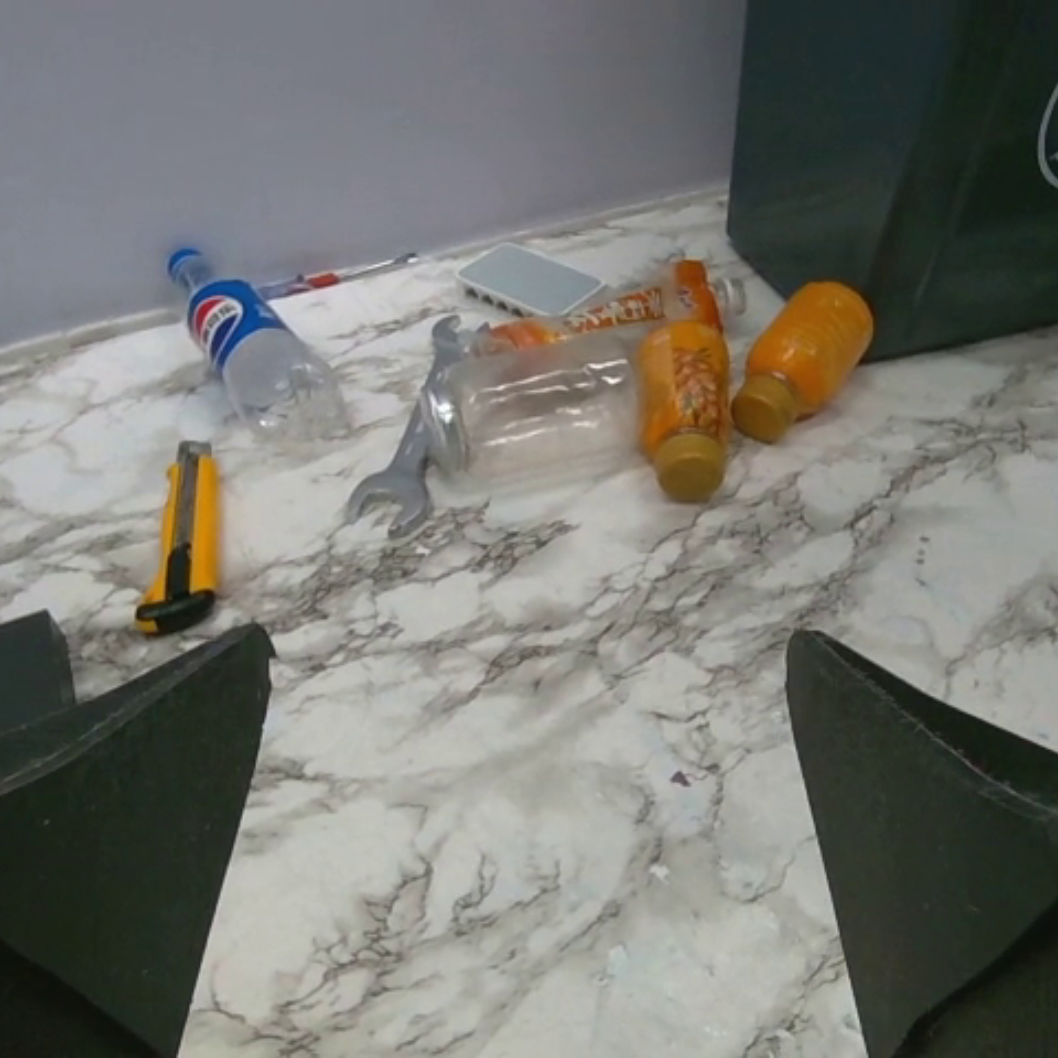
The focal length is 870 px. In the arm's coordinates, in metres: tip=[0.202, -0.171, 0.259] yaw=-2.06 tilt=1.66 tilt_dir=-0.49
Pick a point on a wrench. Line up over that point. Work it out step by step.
Wrench: pixel (400, 483)
Where the gripper would land: (530, 1052)
Gap right in the image ≈ -0.087 m
Gap up in the image ≈ 0.305 m
Image right, in the arm's axes = (cos(yaw), sin(yaw)) = (cos(-2.06), sin(-2.06)) = (-0.470, -0.883)
Image up, in the arm's axes = (-sin(yaw), cos(yaw)) = (0.883, -0.470)
Move = gap right × image right + gap up × image up = -0.087 × (-0.470, -0.883) + 0.305 × (0.883, -0.470) = (0.310, -0.067) m
New position = tip + move = (0.202, -0.171) + (0.310, -0.067) = (0.512, -0.238) m
Length of the move = √(0.310² + (-0.067)²) = 0.317 m
Lined up to begin with (within 0.02 m)? 0.317 ≥ 0.02, so no
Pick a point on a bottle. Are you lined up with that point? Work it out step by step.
Bottle: pixel (283, 386)
Where the gripper would land: (530, 1052)
Gap right in the image ≈ -0.160 m
Gap up in the image ≈ 0.347 m
Image right, in the arm's axes = (cos(yaw), sin(yaw)) = (cos(-2.06), sin(-2.06)) = (-0.470, -0.883)
Image up, in the arm's axes = (-sin(yaw), cos(yaw)) = (0.883, -0.470)
Move = gap right × image right + gap up × image up = -0.160 × (-0.470, -0.883) + 0.347 × (0.883, -0.470) = (0.382, -0.022) m
New position = tip + move = (0.202, -0.171) + (0.382, -0.022) = (0.584, -0.193) m
Length of the move = √(0.382² + (-0.022)²) = 0.383 m
Lined up (within 0.02 m)? 0.383 ≥ 0.02, so no
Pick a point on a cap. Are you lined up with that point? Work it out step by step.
Cap: pixel (688, 461)
Where the gripper would land: (530, 1052)
Gap right in the image ≈ 0.085 m
Gap up in the image ≈ 0.294 m
Image right, in the arm's axes = (cos(yaw), sin(yaw)) = (cos(-2.06), sin(-2.06)) = (-0.470, -0.883)
Image up, in the arm's axes = (-sin(yaw), cos(yaw)) = (0.883, -0.470)
Move = gap right × image right + gap up × image up = 0.085 × (-0.470, -0.883) + 0.294 × (0.883, -0.470) = (0.220, -0.213) m
New position = tip + move = (0.202, -0.171) + (0.220, -0.213) = (0.422, -0.384) m
Length of the move = √(0.220² + (-0.213)²) = 0.306 m
Lined up (within 0.02 m)? 0.306 ≥ 0.02, so no
